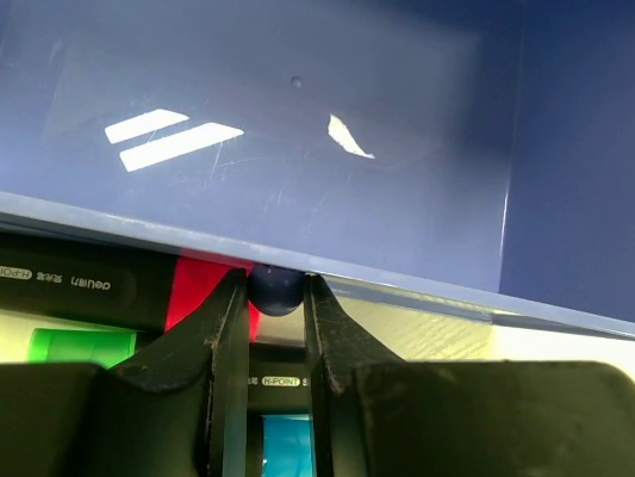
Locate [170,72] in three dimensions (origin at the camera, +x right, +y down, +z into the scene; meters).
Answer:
(-0.057, -0.065, 0.179)

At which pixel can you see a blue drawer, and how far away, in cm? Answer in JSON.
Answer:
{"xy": [249, 118], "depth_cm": 18.7}

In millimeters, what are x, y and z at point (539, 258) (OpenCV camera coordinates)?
(91, 8, 194)

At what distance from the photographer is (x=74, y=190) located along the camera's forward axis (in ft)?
0.54

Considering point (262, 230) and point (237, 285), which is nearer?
point (237, 285)

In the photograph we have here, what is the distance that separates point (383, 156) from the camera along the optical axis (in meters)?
0.20

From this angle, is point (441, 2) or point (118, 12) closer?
point (118, 12)

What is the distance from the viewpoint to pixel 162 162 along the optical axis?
174 millimetres

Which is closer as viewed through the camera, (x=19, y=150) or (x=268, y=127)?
(x=19, y=150)

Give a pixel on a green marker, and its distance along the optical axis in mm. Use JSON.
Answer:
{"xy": [76, 346], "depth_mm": 152}

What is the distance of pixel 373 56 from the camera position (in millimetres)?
207

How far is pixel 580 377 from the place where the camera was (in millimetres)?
35

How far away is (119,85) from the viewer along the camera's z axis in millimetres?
172

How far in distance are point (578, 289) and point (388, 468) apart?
170 mm

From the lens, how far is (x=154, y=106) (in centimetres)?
17.5

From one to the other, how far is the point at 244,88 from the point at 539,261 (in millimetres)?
139

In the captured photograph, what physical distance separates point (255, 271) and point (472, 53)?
16.3 cm

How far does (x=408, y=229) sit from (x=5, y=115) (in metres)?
0.16

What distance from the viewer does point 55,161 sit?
0.532 ft
